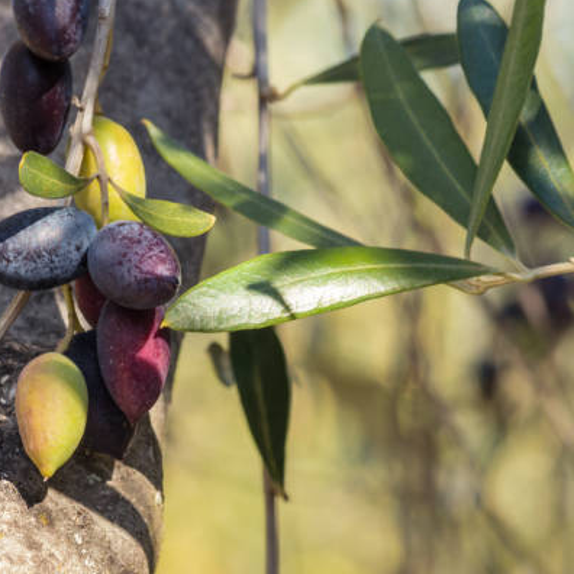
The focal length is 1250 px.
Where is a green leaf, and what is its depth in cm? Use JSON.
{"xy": [309, 284], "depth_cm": 23.3}
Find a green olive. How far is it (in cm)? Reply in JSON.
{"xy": [51, 410], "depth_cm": 21.6}
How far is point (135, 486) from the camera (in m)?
0.246
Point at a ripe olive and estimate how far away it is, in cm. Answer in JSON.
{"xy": [34, 99], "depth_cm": 23.4}
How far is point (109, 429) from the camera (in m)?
0.231
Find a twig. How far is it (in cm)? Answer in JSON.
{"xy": [539, 273], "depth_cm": 24.5}
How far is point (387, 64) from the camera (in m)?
0.280
